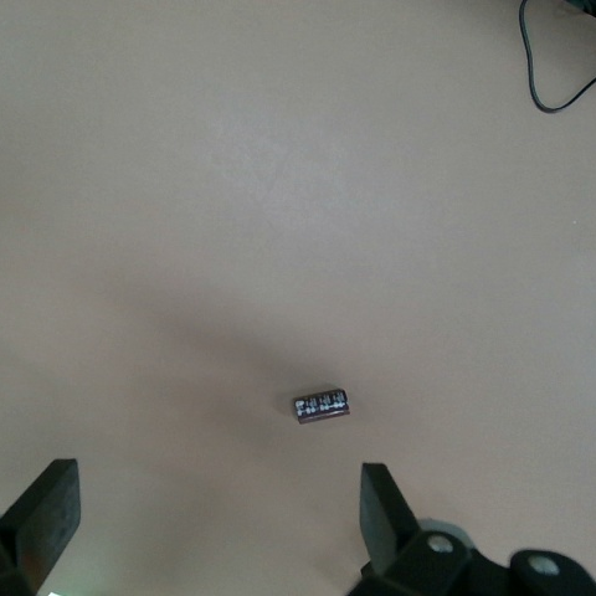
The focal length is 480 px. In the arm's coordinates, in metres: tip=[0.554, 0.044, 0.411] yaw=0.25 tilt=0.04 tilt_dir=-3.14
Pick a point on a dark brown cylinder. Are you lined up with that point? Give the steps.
Dark brown cylinder: at (322, 405)
Going straight down, the gripper lands at: (257, 312)
Error right in the picture ≈ 0.077 m
Error up in the picture ≈ -0.108 m
Picture right, in the arm's axes = (cos(yaw), sin(yaw)) = (cos(0.25), sin(0.25)) = (0.969, 0.247)
Picture up, in the arm's axes = (-sin(yaw), cos(yaw)) = (-0.247, 0.969)
Move = error right × picture right + error up × picture up = 0.077 × (0.969, 0.247) + (-0.108) × (-0.247, 0.969) = (0.101, -0.086) m
Goal = tip + move = (0.554, 0.044) + (0.101, -0.086) = (0.655, -0.042) m
Distance to move = √(0.101² + (-0.086)²) = 0.133 m
Lined up (within 0.02 m)? 0.133 ≥ 0.02, so no
